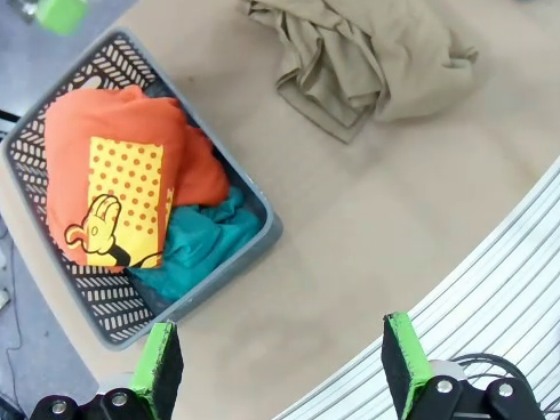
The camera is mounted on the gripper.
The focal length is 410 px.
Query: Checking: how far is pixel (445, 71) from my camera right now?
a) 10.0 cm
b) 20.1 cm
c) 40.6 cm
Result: c) 40.6 cm
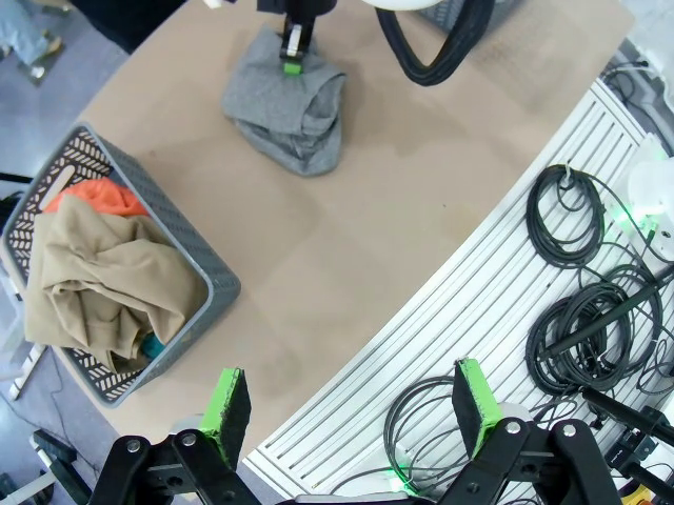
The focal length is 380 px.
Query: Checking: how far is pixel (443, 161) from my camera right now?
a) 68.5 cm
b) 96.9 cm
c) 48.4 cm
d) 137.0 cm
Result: c) 48.4 cm
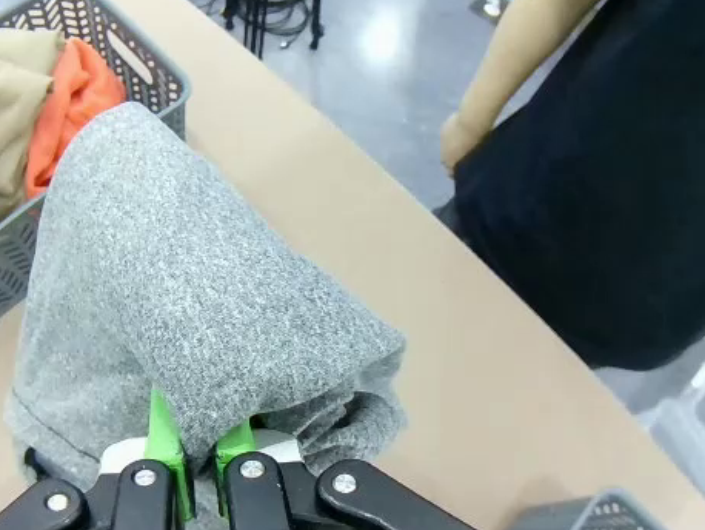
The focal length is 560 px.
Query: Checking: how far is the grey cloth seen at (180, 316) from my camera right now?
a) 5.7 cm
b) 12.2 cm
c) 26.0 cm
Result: b) 12.2 cm
